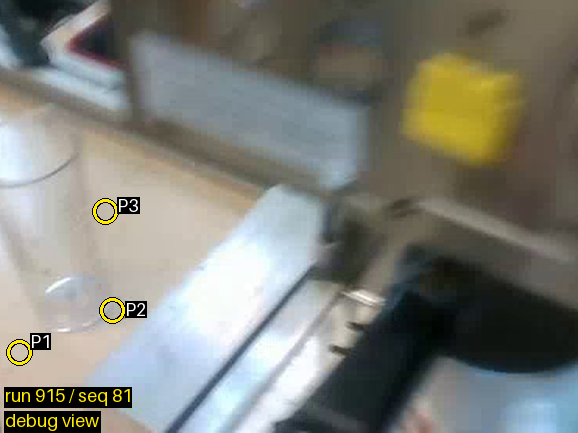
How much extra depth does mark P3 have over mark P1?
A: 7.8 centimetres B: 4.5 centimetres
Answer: A
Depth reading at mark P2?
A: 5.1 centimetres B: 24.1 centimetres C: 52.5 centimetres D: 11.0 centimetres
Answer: C
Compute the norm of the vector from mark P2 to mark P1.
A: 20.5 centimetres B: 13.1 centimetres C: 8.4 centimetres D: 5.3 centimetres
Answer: D
